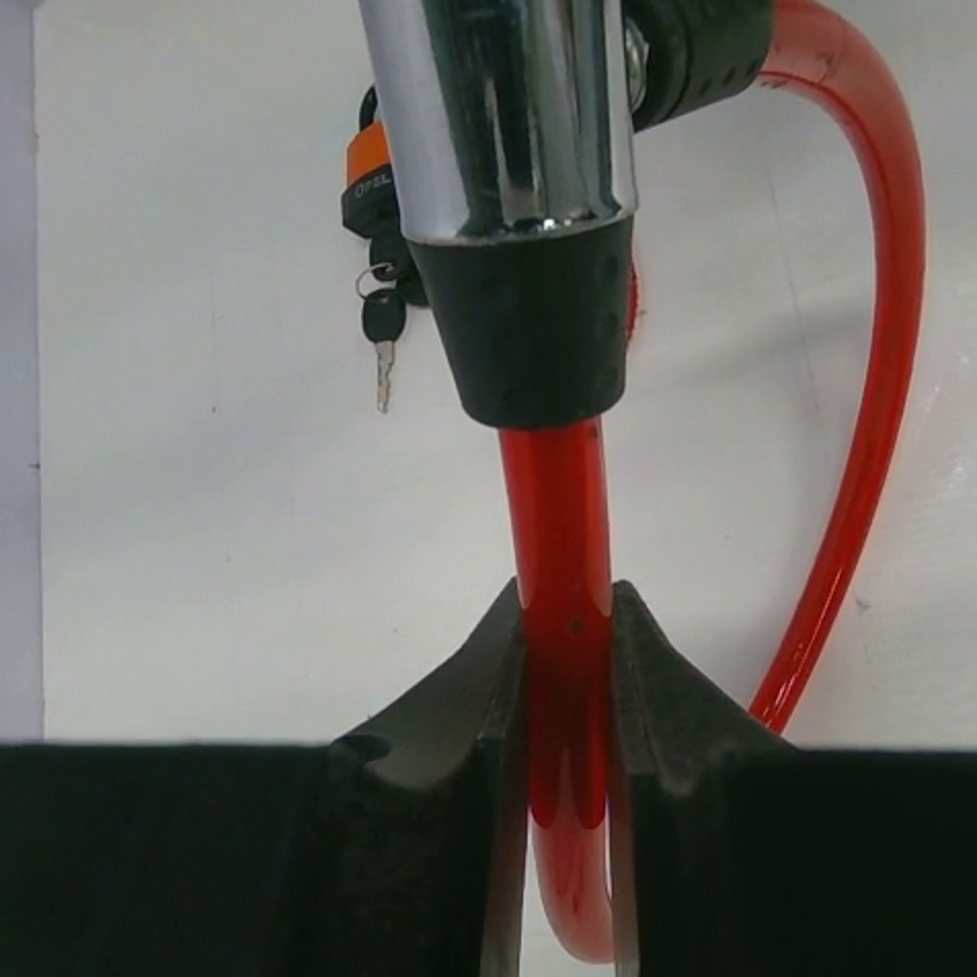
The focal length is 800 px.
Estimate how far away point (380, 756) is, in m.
0.069
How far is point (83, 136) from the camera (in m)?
0.500
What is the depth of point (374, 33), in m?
0.070
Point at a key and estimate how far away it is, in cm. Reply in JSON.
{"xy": [382, 308], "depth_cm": 34.9}
